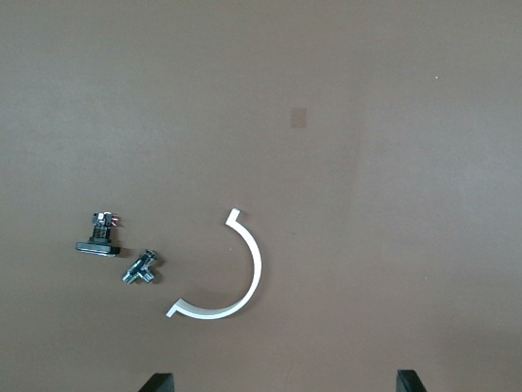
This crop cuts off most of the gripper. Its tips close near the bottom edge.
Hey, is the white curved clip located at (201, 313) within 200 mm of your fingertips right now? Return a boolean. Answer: false
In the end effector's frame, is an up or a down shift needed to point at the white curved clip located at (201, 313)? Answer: down
